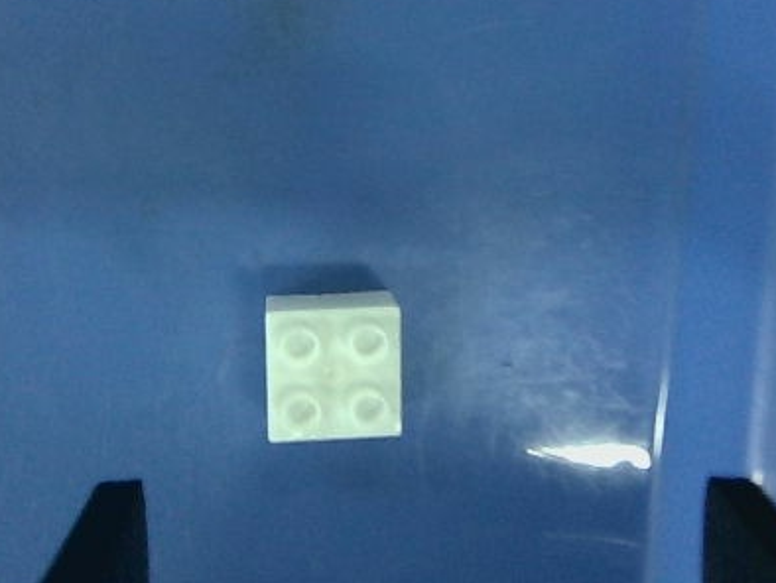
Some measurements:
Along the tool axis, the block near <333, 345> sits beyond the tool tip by 58 mm.
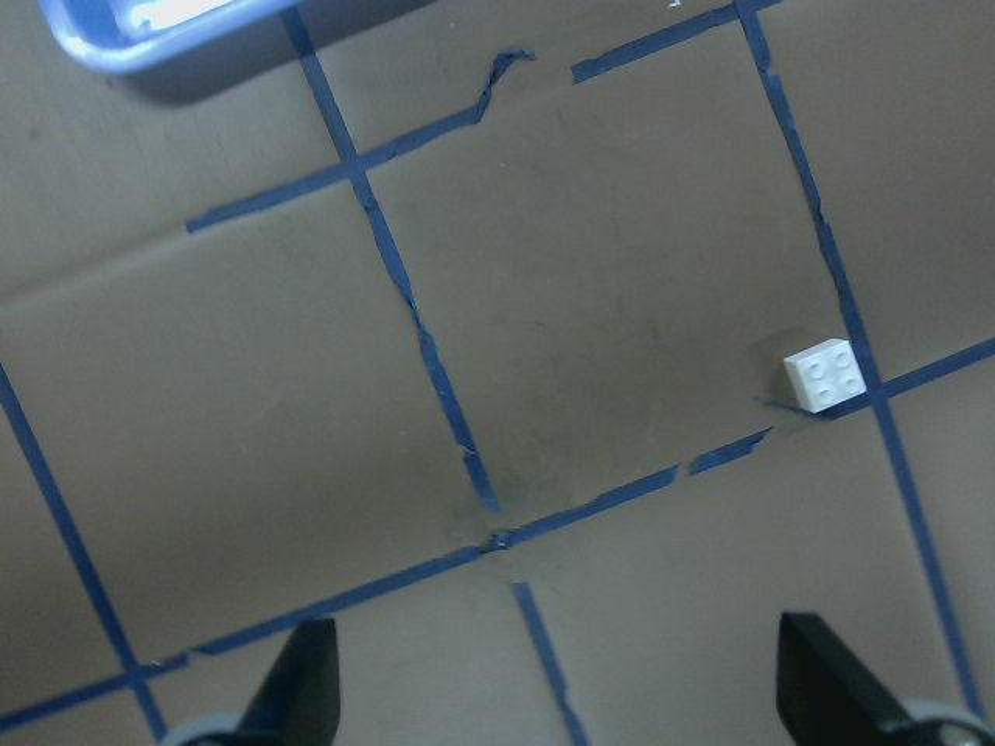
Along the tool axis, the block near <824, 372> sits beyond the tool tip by 253 mm.
